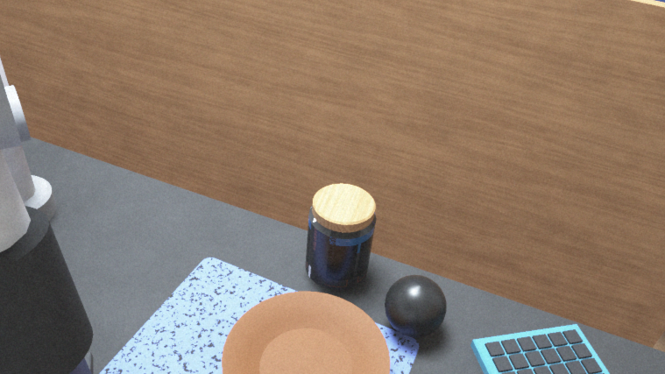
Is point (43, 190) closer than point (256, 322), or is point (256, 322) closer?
point (256, 322)

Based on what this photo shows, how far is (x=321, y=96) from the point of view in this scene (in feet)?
3.198

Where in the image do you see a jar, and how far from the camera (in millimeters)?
[340, 236], 612 millimeters

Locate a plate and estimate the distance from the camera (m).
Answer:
[306,357], 0.589 m

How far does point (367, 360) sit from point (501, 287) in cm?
55.2

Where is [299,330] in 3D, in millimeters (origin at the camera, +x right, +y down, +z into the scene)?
(-36, 155, 615)

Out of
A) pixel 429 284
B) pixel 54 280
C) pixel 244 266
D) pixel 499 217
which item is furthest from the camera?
pixel 499 217

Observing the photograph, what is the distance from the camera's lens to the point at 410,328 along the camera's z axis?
0.590 m

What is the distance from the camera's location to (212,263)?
2.255 feet

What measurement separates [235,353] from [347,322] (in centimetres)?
12.3

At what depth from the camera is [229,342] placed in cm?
57.5

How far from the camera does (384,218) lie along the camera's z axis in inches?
42.28

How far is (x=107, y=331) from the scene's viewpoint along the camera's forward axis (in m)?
0.602

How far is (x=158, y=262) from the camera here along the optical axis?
683mm

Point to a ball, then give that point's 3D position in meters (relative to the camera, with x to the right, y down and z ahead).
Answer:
[415, 306], at (0.086, 0.122, 0.584)

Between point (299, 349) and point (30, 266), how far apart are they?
38.6cm

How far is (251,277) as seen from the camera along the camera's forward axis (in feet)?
2.214

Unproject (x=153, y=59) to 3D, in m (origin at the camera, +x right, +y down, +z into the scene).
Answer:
(-0.330, -0.236, 1.070)

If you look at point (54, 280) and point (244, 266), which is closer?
point (54, 280)

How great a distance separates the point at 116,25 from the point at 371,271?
694 millimetres
